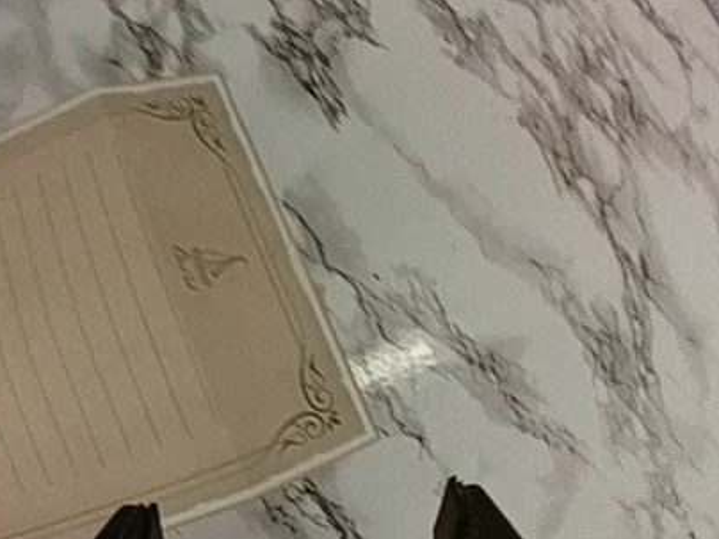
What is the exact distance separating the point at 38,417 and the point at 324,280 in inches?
5.36

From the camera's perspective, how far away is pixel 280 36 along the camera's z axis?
0.974 feet

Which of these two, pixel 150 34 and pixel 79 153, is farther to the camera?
pixel 150 34

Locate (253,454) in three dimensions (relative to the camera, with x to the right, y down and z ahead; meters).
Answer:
(-0.042, 0.076, 0.242)

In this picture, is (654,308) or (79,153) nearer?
(79,153)

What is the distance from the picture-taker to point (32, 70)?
0.263m

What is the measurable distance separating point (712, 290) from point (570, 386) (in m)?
0.116

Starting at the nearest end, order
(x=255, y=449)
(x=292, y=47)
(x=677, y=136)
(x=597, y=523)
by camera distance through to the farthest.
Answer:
(x=255, y=449), (x=597, y=523), (x=292, y=47), (x=677, y=136)

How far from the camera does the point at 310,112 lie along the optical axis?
288mm

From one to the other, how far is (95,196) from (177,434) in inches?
4.26

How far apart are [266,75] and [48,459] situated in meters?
0.204

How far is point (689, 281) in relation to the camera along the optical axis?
12.33 inches

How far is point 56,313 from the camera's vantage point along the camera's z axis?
237 mm

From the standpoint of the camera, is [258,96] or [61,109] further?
[258,96]

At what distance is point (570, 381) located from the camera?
28.1cm

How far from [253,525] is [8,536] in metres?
0.103

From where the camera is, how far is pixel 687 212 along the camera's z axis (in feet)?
1.069

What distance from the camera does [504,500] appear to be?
0.851 ft

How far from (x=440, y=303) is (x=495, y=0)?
0.188m

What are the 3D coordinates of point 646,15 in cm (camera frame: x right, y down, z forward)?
(20.2, -16.7, 36.6)

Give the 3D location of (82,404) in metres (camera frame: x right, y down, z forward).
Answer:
(-0.112, 0.057, 0.230)

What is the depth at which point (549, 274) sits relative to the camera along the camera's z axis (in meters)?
0.293

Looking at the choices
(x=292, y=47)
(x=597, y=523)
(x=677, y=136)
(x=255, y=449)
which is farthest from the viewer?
(x=677, y=136)
